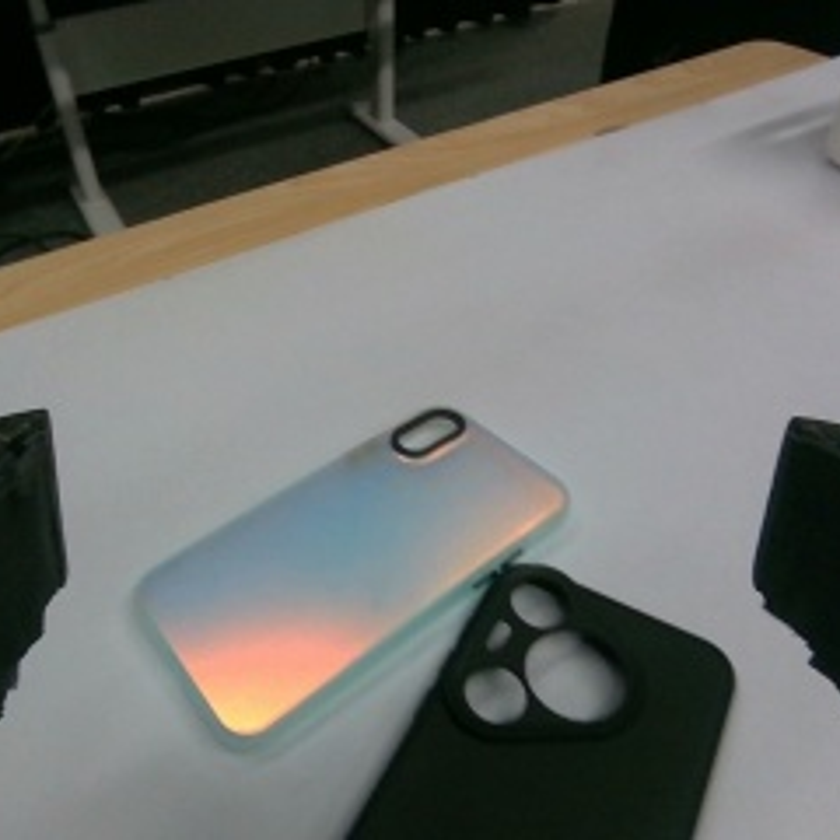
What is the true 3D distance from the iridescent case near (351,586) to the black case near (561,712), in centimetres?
About 7.7 cm.

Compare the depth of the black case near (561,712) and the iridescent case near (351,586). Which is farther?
The iridescent case.

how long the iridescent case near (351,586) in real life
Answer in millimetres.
About 152 mm.

